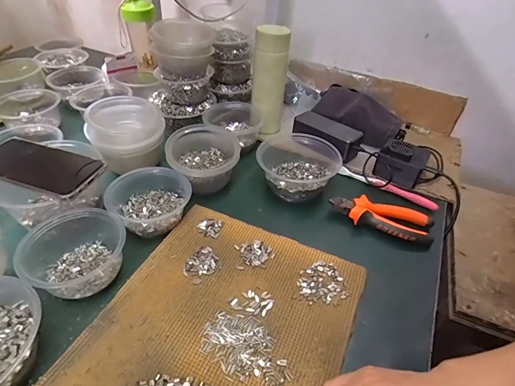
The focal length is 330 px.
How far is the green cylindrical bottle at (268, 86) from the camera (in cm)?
64.7
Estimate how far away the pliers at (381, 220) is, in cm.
50.9
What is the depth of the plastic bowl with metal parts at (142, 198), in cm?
48.0
